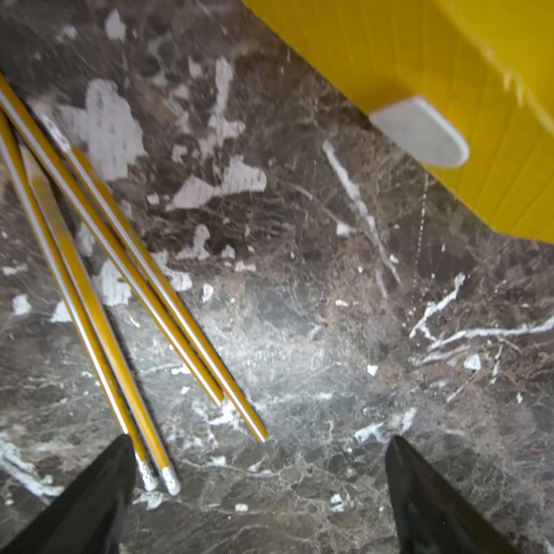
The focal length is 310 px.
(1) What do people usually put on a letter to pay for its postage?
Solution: A stamp
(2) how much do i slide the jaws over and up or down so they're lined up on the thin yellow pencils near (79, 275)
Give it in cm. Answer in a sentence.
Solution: To center the thin yellow pencils near (79, 275) on the tool axis, the gripper moves 8 cm left and 2 cm up.
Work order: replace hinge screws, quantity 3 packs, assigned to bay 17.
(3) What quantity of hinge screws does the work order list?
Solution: 3 packs
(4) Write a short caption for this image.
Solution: Thin yellow sticks on dark marbled stone
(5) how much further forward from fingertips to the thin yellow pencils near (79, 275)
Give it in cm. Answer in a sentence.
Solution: The forward distance from the fingertips along the approach axis to the thin yellow pencils near (79, 275) is 7 cm.
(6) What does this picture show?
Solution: Several thin yellow sticks lie on a dark marbled surface near a yellow box-like object with a white tab, with two dark gripper fingers at the bottom edge.
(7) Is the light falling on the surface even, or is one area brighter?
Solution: Brighter near the middle
